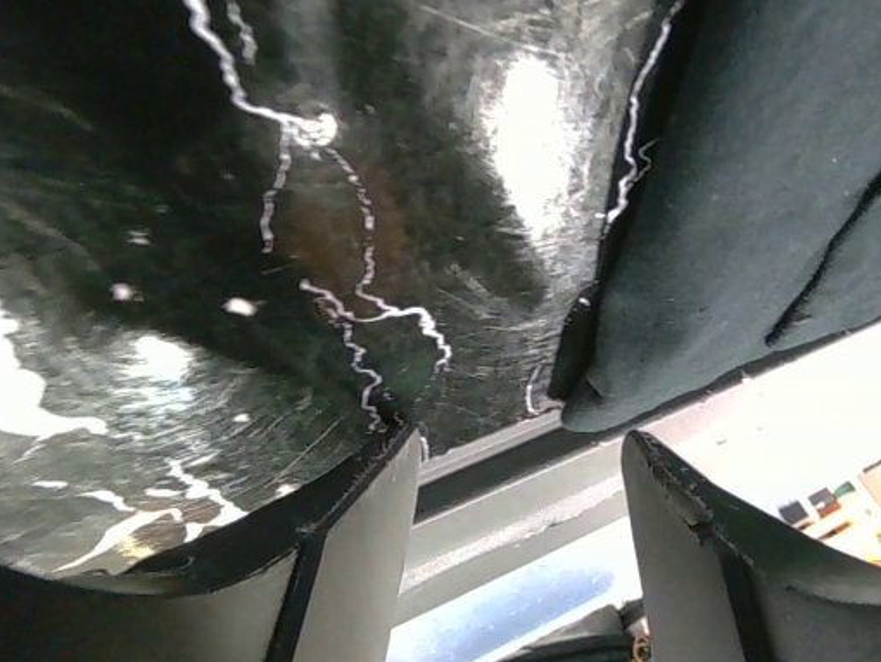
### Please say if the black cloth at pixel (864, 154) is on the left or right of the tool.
right

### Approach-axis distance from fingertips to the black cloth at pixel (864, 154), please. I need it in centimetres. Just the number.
3.0

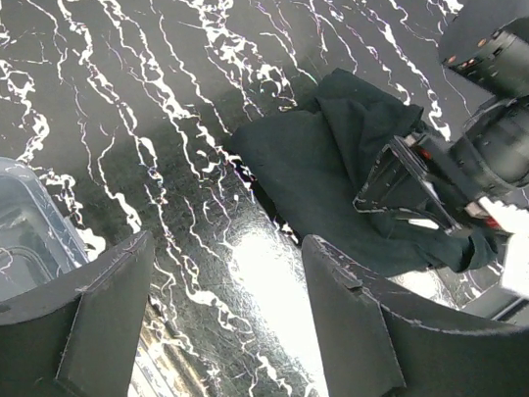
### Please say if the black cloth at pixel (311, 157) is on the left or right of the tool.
right

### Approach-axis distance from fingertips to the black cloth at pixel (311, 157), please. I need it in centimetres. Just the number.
23.1

